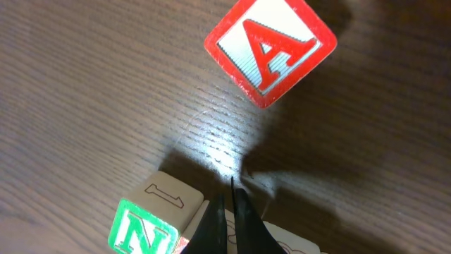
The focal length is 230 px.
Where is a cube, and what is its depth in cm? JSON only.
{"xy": [157, 209], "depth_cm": 9.6}
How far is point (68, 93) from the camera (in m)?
0.130
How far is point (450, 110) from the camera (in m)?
0.085
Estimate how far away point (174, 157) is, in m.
0.120
